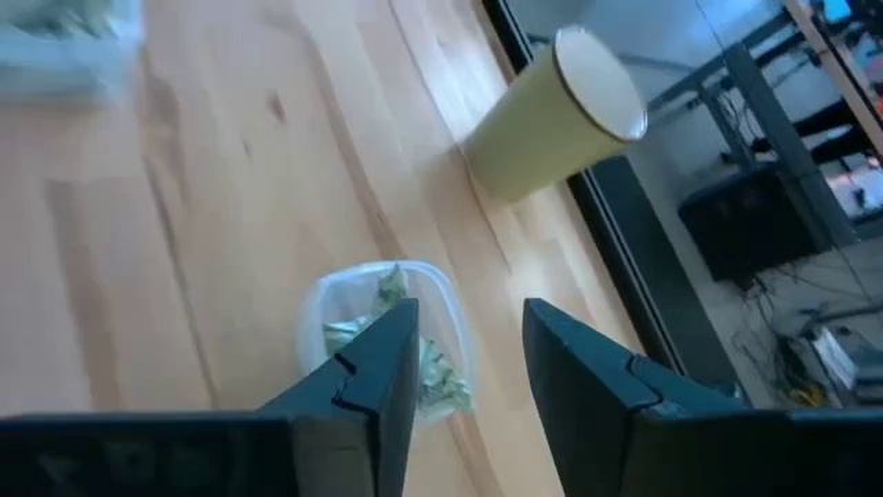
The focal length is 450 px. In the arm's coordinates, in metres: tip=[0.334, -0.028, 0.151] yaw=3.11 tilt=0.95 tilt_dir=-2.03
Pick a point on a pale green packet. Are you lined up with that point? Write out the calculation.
Pale green packet: at (443, 394)
Where the gripper would land if it went straight down: (300, 403)
Offset right in the picture ~ 0.055 m
Offset up in the picture ~ 0.002 m
Picture right, in the arm's axes = (cos(yaw), sin(yaw)) = (cos(3.11), sin(3.11)) = (-1.000, 0.032)
Picture up, in the arm's axes = (-sin(yaw), cos(yaw)) = (-0.032, -1.000)
Move = offset right * picture right + offset up * picture up = 0.055 * (-1.000, 0.032) + 0.002 * (-0.032, -1.000) = (-0.055, 0.000) m
Goal = tip + move = (0.334, -0.028) + (-0.055, 0.000) = (0.279, -0.028) m
Length of the move = sqrt((-0.055)**2 + 0.000**2) = 0.055 m
Lined up (within 0.02 m)? 0.055 >= 0.02, so no
